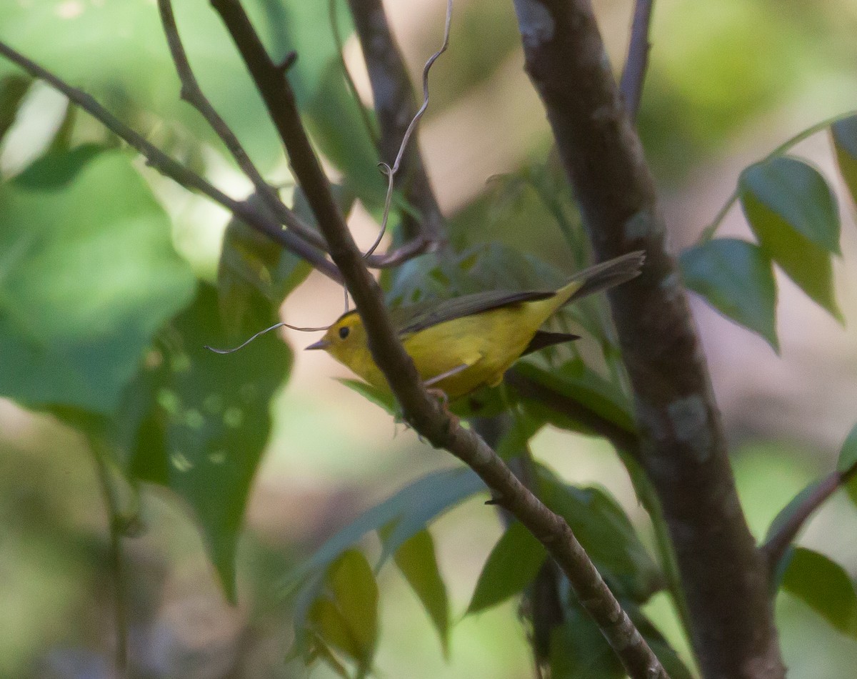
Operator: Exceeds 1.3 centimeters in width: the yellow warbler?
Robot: Yes.
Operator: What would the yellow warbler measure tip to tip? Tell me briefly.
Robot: 12.6 centimeters end to end.
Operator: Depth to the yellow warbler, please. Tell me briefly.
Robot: Estimated at 50.8 centimeters.
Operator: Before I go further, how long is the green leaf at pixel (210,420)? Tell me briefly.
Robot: Around 11.6 centimeters, longest side.
